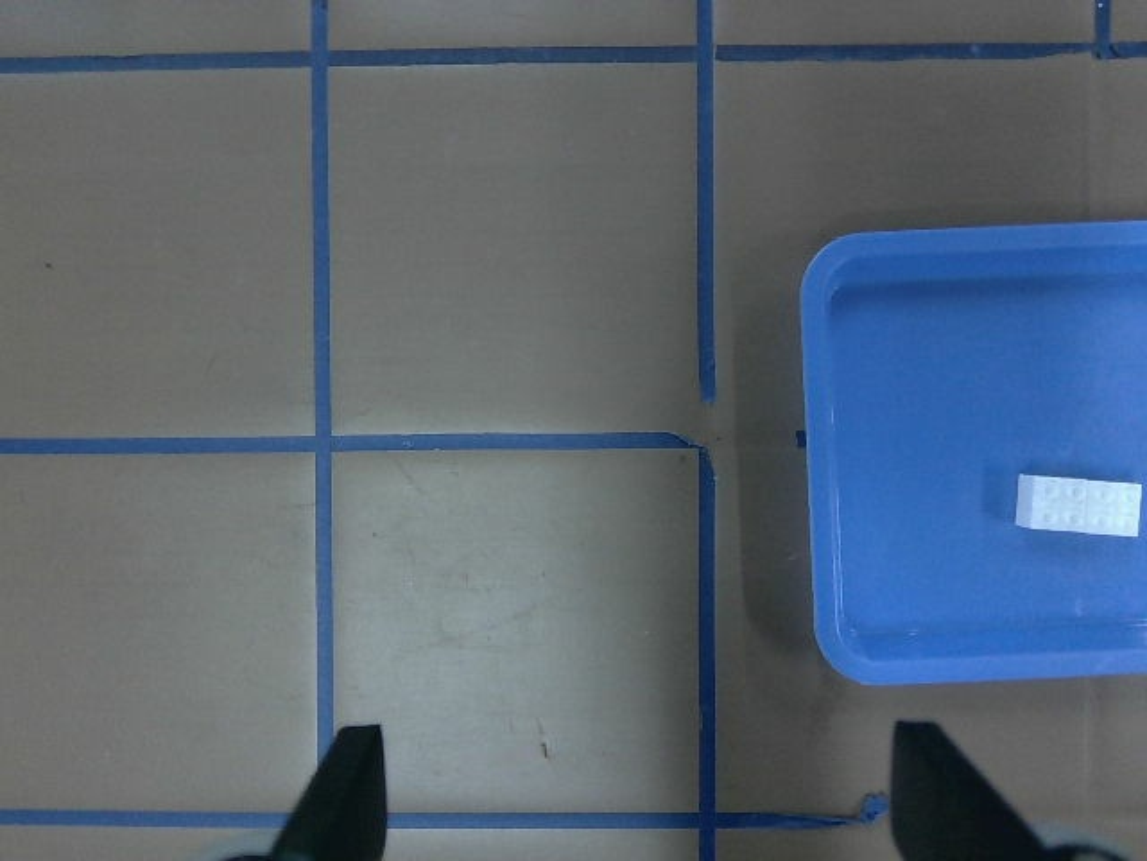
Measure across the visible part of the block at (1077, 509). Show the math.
Actual size: about 3.4 cm
Edge pixels: (1076, 534), (1080, 478)
Apparent size = sqrt((1080 - 1076)^2 + (534 - 478)^2) = 56 px
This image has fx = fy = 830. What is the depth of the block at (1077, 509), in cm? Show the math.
Distance from the camera = focal length * actual size / apparent size = 830 * 3.4 / 56 = 50.4 cm
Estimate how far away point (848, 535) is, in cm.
51.7
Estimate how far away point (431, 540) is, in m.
0.524
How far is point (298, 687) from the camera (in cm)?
52.7
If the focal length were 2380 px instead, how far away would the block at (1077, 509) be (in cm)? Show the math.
Distance from the camera = focal length * actual size / apparent size = 2380 * 3.4 / 56 = 144.5 cm
